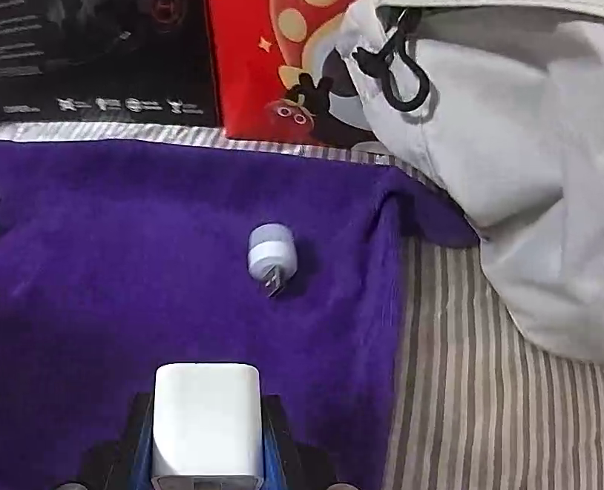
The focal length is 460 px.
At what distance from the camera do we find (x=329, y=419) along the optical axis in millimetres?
183

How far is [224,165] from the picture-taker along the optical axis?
0.25 metres

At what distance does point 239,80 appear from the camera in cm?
28.6

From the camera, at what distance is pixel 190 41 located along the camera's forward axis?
281mm

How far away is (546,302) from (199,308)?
0.557 feet

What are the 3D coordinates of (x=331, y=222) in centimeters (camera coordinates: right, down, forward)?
(1.6, -1.2, 24.2)

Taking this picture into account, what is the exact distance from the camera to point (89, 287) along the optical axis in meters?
0.22

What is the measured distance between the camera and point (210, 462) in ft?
0.29

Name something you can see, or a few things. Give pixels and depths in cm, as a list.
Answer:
- white charger [208,429]: 9.4 cm

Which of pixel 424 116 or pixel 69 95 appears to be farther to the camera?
pixel 69 95

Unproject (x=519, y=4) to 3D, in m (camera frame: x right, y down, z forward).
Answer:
(0.081, -0.085, 0.132)

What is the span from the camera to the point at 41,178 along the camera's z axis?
26.2cm

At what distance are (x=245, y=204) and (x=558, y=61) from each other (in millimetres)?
178

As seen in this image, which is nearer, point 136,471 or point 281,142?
point 136,471

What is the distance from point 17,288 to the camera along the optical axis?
21.9 cm

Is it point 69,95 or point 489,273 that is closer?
point 489,273

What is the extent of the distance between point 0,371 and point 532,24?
28.3cm

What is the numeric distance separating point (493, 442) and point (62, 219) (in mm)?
271
